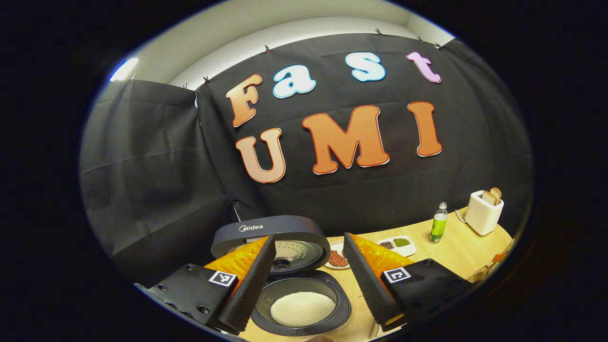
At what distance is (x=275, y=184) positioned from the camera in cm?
82.7

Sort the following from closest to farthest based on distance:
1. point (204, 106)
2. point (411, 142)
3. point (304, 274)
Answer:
point (304, 274) → point (411, 142) → point (204, 106)

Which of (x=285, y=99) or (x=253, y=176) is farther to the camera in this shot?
(x=253, y=176)

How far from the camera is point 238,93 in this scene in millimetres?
785

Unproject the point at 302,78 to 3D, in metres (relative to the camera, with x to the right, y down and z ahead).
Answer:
(-0.009, -0.555, 0.644)

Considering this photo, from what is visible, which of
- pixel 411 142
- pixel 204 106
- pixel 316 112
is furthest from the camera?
pixel 204 106

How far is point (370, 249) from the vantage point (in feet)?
0.333

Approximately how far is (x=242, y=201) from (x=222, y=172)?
0.908 ft

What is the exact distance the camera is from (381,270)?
70 mm

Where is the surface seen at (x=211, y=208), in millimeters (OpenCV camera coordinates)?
(-587, 254, 804)

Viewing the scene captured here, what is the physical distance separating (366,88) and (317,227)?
0.675 m

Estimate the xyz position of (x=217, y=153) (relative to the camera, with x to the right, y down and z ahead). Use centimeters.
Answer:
(-61.0, -15.3, 93.3)

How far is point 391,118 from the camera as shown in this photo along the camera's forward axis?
0.539 metres

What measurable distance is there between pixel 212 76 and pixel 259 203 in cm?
124.1

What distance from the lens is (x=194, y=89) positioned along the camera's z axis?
2.767 ft

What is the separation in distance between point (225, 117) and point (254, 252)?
3.345 ft

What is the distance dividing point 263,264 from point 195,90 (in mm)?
1468

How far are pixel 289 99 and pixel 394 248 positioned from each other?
92.7 centimetres

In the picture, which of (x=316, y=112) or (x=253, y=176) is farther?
(x=253, y=176)

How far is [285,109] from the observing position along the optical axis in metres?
0.709

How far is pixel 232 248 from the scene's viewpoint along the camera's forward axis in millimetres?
195

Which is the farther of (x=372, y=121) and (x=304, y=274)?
(x=372, y=121)

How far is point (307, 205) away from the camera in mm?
783
